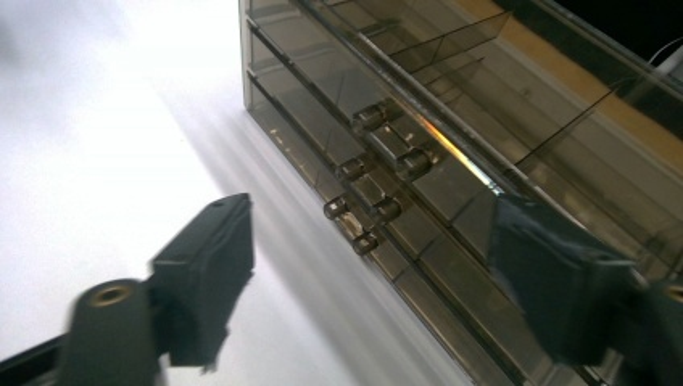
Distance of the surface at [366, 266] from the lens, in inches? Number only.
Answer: 7.7
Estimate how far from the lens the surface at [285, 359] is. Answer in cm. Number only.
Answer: 16.4
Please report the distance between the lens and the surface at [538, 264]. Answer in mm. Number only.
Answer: 75
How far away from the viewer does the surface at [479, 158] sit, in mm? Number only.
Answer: 111
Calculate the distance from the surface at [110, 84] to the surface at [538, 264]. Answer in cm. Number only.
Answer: 26.9
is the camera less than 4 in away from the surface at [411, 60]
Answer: no
